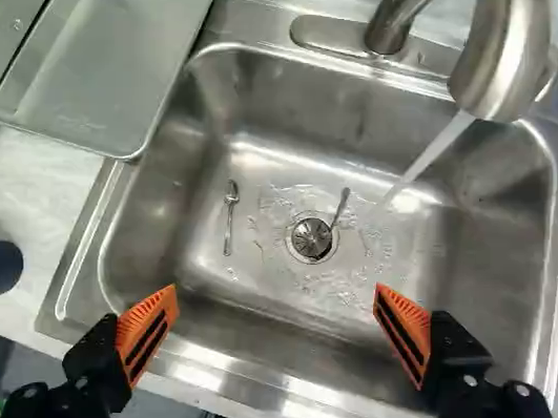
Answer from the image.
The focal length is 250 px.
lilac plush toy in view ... nope
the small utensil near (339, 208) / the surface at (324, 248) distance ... 9 cm
